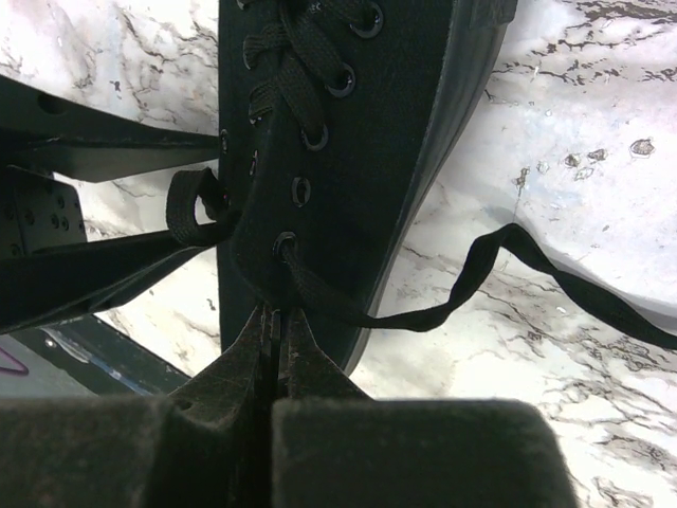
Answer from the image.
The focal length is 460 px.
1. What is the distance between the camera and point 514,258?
18.7 centimeters
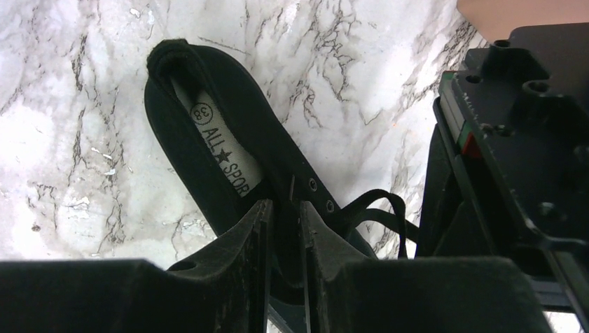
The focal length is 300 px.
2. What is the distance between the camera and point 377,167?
23.6 centimeters
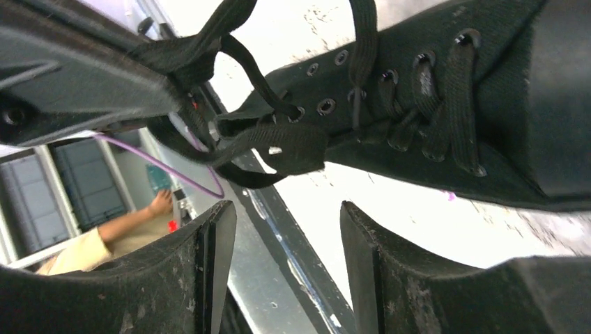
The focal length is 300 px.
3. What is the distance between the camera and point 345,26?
19.1 centimeters
